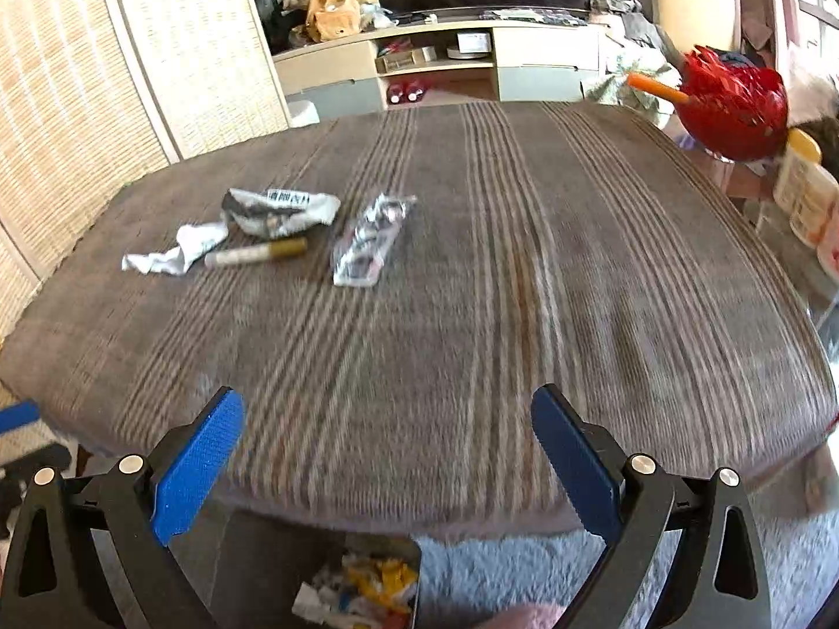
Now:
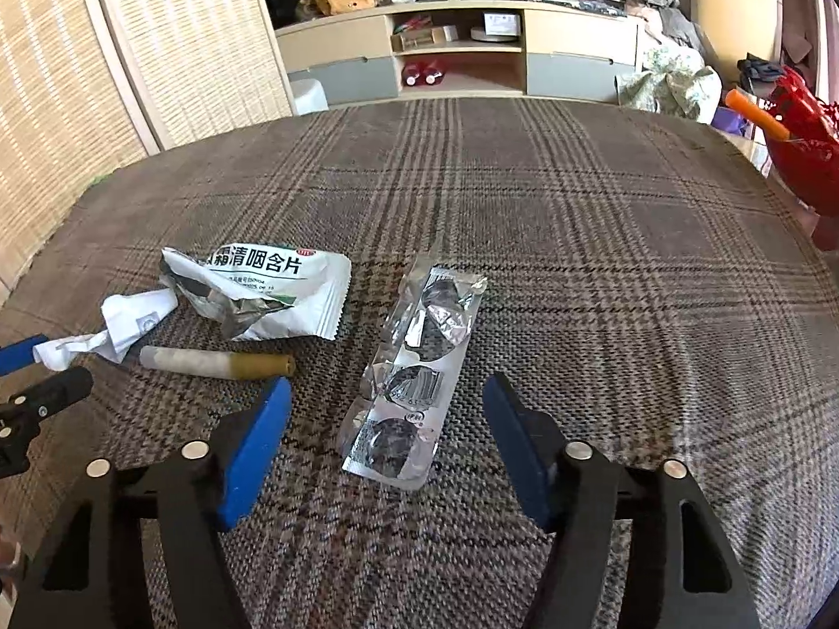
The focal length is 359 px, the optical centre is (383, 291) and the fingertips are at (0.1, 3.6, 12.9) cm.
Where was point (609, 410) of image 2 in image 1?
[488, 250]
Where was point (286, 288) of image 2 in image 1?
[303, 207]
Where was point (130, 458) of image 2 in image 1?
[195, 315]
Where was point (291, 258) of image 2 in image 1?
[305, 196]
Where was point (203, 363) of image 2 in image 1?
[251, 253]
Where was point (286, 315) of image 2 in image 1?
[305, 215]
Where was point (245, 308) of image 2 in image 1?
[278, 218]
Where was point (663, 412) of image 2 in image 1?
[527, 251]
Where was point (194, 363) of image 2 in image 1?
[244, 255]
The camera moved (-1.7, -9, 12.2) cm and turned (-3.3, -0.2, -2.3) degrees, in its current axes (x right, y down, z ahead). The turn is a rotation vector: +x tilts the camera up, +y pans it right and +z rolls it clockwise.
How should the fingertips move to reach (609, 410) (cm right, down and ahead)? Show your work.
In image 1: (488, 250)
Lens distortion: too large to triangulate
Depth by eye ≈ 12.2 cm
Right of the camera ≈ 9.4 cm
Down from the camera ≈ 5.0 cm
From the fingertips = (right, down, depth) - fingertips = (9.4, 5.0, 12.2) - (0.1, 3.6, 12.9) = (9.3, 1.4, -0.7) cm
Between the fingers? no
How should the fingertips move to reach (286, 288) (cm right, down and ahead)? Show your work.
In image 1: (303, 207)
Lens distortion: small
Corrected for the turn = (303, 207) rotated by (3.3, 0.2, 2.3) degrees = (307, 182)
Shift in y = 182 - 288 = -106 px
Pixels from centre = 182 - 291 = -109 px
Depth = (focal length · move down - pixels from centre · move ahead) / shift = (359 · (-9) - (-109) · 12.2) / (-106) = (-3231 - (-1329.8)) / (-106) = -1901.2 / (-106) = 17.9 cm
Right of the camera ≈ -5.0 cm
Down from the camera ≈ -0.2 cm
From the fingertips = (right, down, depth) - fingertips = (-5.0, -0.2, 17.9) - (0.1, 3.6, 12.9) = (-5.1, -3.8, 5.0) cm
Between the fingers? no
